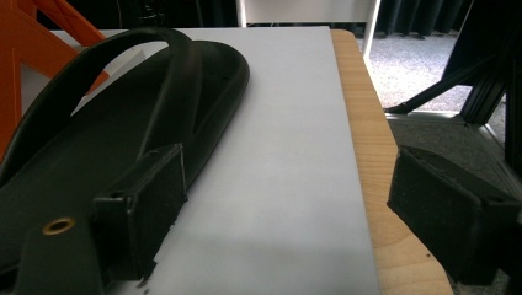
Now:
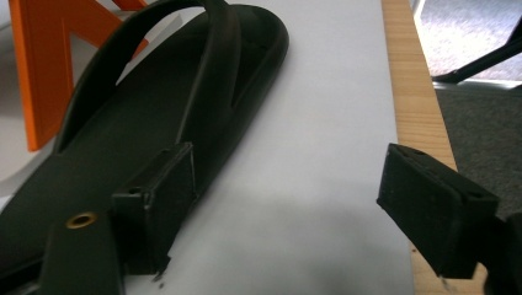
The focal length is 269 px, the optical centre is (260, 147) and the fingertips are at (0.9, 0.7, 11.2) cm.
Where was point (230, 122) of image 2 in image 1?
[193, 148]
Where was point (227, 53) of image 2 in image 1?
[189, 82]
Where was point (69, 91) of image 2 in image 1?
[16, 121]
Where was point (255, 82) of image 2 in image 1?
[217, 110]
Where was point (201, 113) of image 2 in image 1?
[161, 139]
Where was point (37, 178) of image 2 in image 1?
out of view
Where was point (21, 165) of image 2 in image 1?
out of view
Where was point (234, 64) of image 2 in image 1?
[196, 92]
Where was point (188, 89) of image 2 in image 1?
[150, 118]
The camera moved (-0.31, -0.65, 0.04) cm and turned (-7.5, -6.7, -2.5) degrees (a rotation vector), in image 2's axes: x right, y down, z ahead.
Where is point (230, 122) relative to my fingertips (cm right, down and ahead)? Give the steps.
Match in image 1: (193, 148)
Lens distortion: small
Without the rotation = (193, 148) rotated by (7.5, 6.7, 2.5) degrees = (226, 111)
Shift in y = 111 − 122 = -11 px
Pixels from centre = 111 − 147 = -36 px
Depth = (focal length × move down − pixels from centre × move ahead) ÷ shift = (269 × (-0.65) − (-36) × 0.04) ÷ (-11) = (-174.85 − (-1.44)) ÷ (-11) = -173.41 ÷ (-11) = 15.8 cm
Right of the camera = (x − centre x) × depth ÷ focal length = (230 − 260) × 15.8 ÷ 269 = -1.8 cm
Down from the camera = (y − centre y) × depth ÷ focal length = (122 − 147) × 15.8 ÷ 269 = -1.5 cm
Offset = (right, down, depth) − fingertips = (-1.8, -1.5, 15.8) − (0.9, 0.7, 11.2) = (-2.7, -2.2, 4.6) cm
Would the fingertips close on that exact spot? no
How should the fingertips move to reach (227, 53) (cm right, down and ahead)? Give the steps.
Match in image 1: (189, 82)
Lens distortion: small
Without the rotation = (189, 82) rotated by (7.5, 6.7, 2.5) degrees = (223, 43)
Shift in y = 43 − 53 = -10 px
Pixels from centre = 43 − 147 = -104 px
Depth = (focal length × move down − pixels from centre × move ahead) ÷ shift = (269 × (-0.65) − (-104) × 0.04) ÷ (-10) = (-174.85 − (-4.16)) ÷ (-10) = -170.69 ÷ (-10) = 17.1 cm
Right of the camera = (x − centre x) × depth ÷ focal length = (227 − 260) × 17.1 ÷ 269 = -2.1 cm
Down from the camera = (y − centre y) × depth ÷ focal length = (53 − 147) × 17.1 ÷ 269 = -6.0 cm
Offset = (right, down, depth) − fingertips = (-2.1, -6.0, 17.1) − (0.9, 0.7, 11.2) = (-3.0, -6.7, 5.9) cm
Would the fingertips close on that exact spot? no
